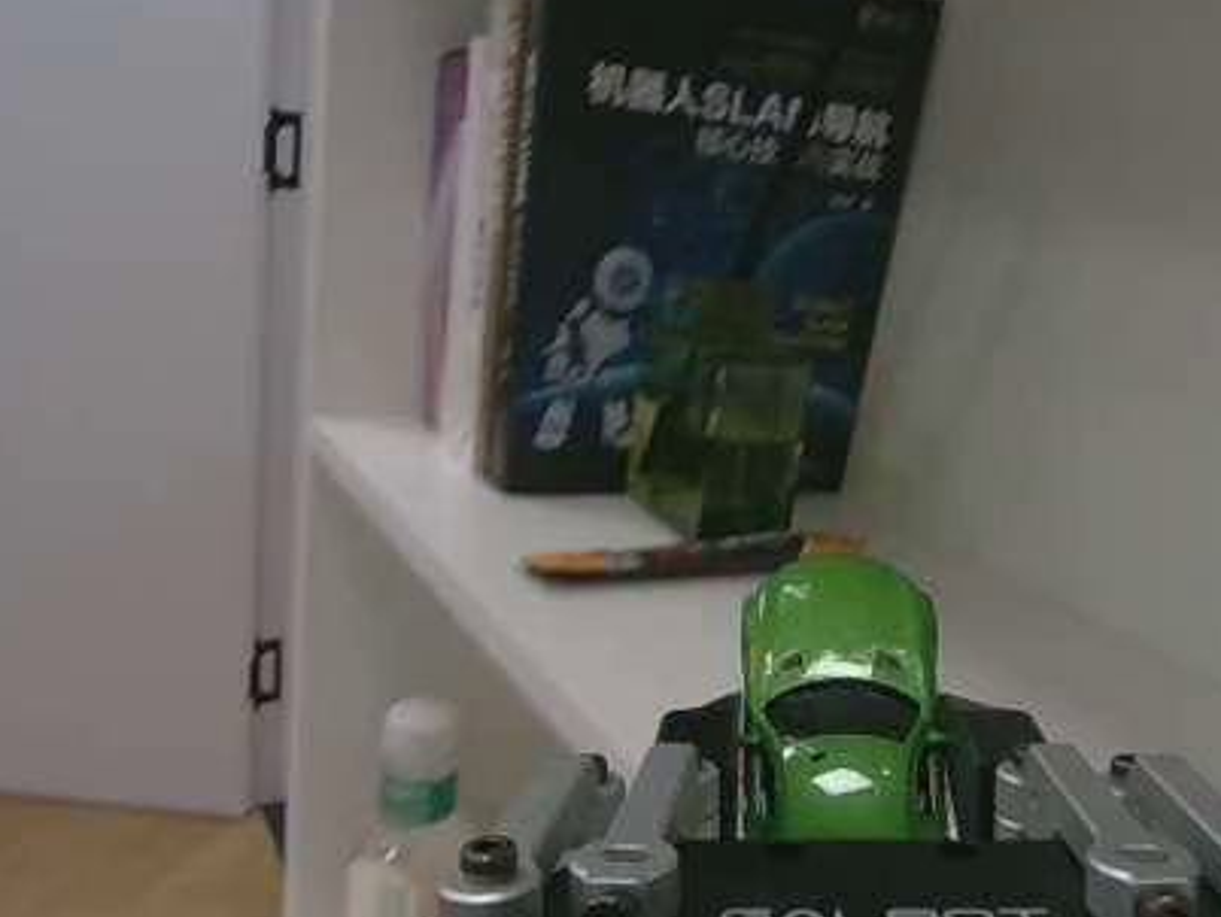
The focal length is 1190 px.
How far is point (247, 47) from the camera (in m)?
1.822
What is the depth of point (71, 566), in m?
1.999
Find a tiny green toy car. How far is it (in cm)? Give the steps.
Position in the image: (842, 745)
Edges: (742, 698), (940, 698)
Size in the image = 940 − 742 = 198 px
Actual size ≈ 3.5 cm
Depth = focal length × actual size / size in the image = 1190 × 3.5 / 198 = 21.0 cm
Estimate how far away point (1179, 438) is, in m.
0.473
